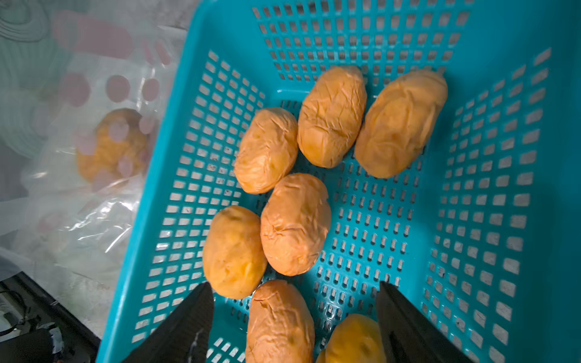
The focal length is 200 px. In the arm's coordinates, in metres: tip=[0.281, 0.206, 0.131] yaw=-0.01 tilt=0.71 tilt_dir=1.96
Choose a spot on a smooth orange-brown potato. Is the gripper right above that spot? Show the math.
Smooth orange-brown potato: at (281, 325)
Going straight down, the gripper lands at: (335, 254)
Error right in the image ≈ -0.040 m
Error up in the image ≈ -0.048 m
Image right, in the arm's axes = (cos(yaw), sin(yaw)) = (cos(-0.01), sin(-0.01)) = (1.000, -0.010)
Image up, in the arm's axes = (-sin(yaw), cos(yaw)) = (0.010, 1.000)
Move = error right × image right + error up × image up = -0.040 × (1.000, -0.010) + (-0.048) × (0.010, 1.000) = (-0.040, -0.048) m
New position = tip + move = (0.281, 0.206) + (-0.040, -0.048) = (0.241, 0.158) m
Length of the move = √((-0.040)² + (-0.048)²) = 0.062 m
Lined up (within 0.02 m)? 0.062 ≥ 0.02, so no
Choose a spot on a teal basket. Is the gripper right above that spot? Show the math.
Teal basket: at (463, 230)
Going straight down, the gripper lands at: (335, 254)
Error right in the image ≈ 0.096 m
Error up in the image ≈ 0.027 m
Image right, in the arm's axes = (cos(yaw), sin(yaw)) = (cos(-0.01), sin(-0.01)) = (1.000, -0.010)
Image up, in the arm's axes = (-sin(yaw), cos(yaw)) = (0.010, 1.000)
Move = error right × image right + error up × image up = 0.096 × (1.000, -0.010) + 0.027 × (0.010, 1.000) = (0.096, 0.026) m
New position = tip + move = (0.281, 0.206) + (0.096, 0.026) = (0.377, 0.232) m
Length of the move = √(0.096² + 0.026²) = 0.099 m
Lined up (within 0.02 m)? 0.099 ≥ 0.02, so no
